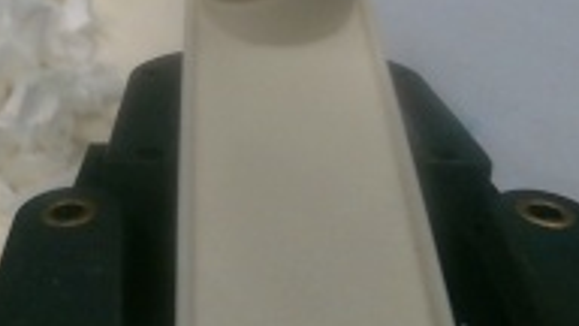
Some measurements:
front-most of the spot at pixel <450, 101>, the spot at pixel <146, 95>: The spot at pixel <146, 95>.
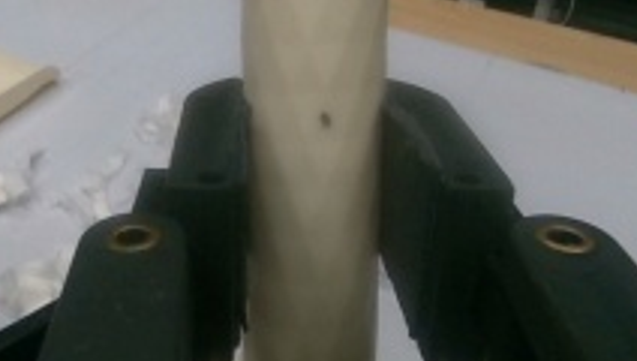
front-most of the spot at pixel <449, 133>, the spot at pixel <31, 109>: The spot at pixel <449, 133>.
